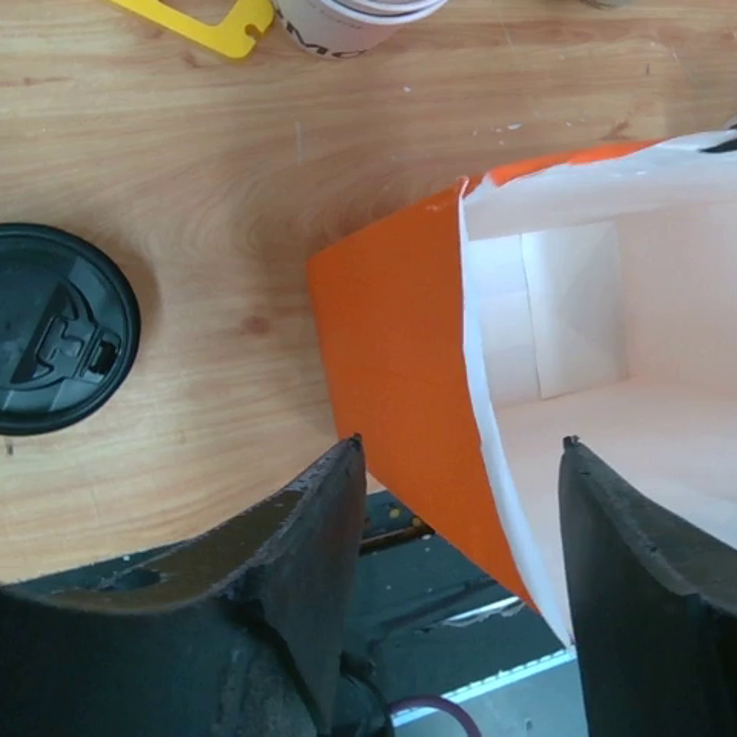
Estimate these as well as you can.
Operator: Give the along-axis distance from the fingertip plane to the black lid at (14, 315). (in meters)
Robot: 0.124m.
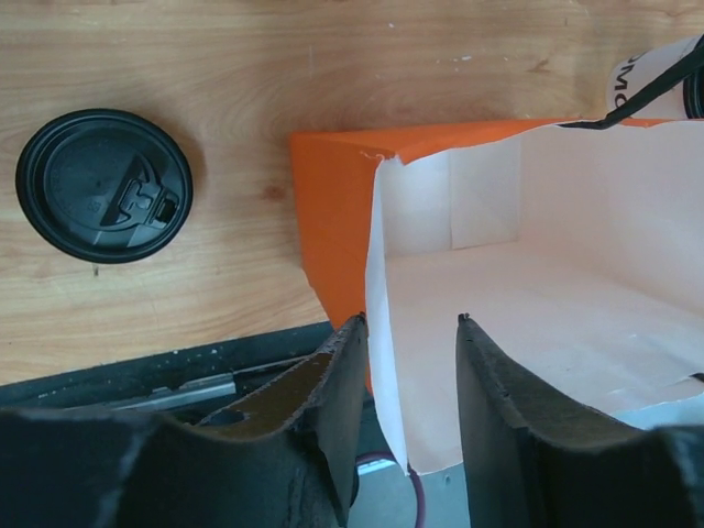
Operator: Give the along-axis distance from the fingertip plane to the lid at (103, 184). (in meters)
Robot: 0.144m.
